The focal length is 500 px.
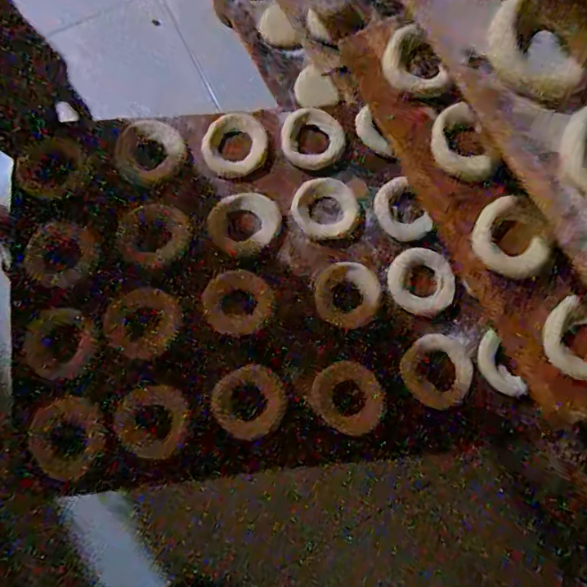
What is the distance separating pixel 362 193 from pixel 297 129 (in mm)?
113

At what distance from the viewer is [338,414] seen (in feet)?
1.80

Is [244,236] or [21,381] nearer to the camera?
[21,381]

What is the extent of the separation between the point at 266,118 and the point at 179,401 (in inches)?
13.88

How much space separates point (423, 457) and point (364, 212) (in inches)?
11.37

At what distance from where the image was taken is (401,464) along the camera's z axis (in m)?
0.52

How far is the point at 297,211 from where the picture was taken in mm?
610

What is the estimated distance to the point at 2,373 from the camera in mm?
488

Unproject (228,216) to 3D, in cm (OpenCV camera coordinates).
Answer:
(-7.7, -9.2, 59.9)

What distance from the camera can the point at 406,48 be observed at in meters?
0.50

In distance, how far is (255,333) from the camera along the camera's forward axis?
577 millimetres

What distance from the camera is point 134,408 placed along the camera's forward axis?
51.5 centimetres

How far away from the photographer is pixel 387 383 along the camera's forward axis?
56.3 cm

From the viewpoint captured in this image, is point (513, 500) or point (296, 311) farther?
point (296, 311)

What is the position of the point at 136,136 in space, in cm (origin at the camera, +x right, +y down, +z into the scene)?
(-18.4, -18.3, 58.7)

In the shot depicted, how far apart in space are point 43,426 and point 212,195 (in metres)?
0.31

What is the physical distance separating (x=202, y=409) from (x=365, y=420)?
175 millimetres

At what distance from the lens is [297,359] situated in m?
0.57

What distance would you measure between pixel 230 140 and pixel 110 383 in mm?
316

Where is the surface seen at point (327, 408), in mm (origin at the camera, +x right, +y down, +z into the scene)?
(37, 126, 550)

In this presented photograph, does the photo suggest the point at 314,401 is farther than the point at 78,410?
Yes
